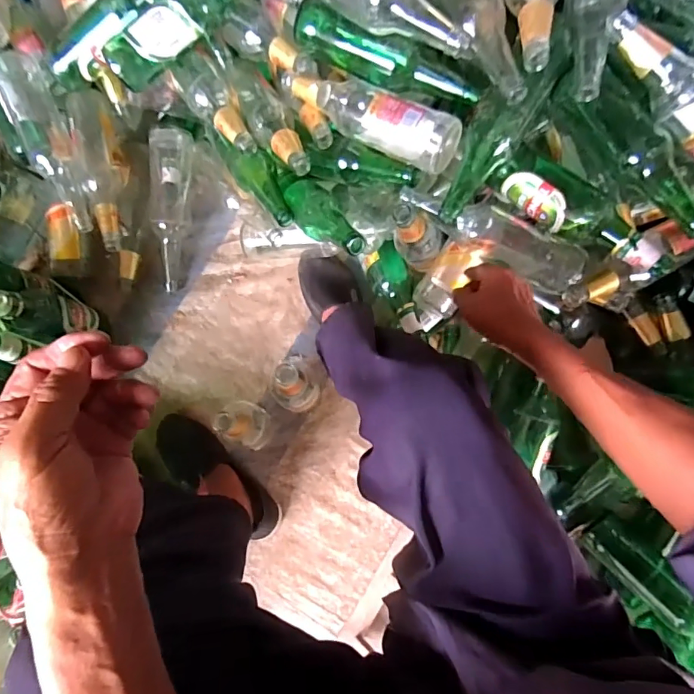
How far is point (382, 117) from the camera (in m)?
0.601
